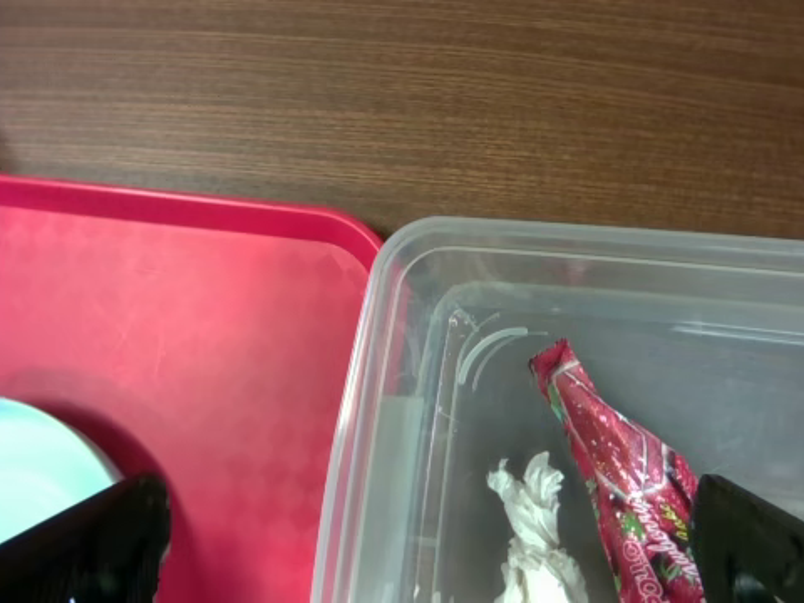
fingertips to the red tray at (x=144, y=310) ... 23.1 centimeters
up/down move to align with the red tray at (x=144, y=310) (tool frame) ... 4.8 centimeters down
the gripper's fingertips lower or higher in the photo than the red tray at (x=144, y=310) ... lower
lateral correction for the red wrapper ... right
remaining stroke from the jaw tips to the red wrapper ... 9.3 centimeters
